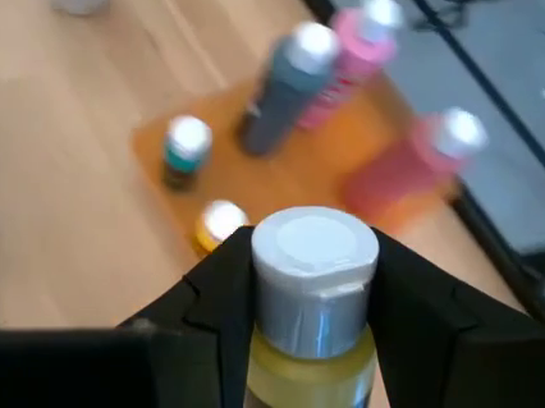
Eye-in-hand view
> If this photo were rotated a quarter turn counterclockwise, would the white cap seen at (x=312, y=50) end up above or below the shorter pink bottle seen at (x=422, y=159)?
Below
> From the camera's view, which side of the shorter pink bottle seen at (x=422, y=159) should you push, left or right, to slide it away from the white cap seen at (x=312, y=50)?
Left
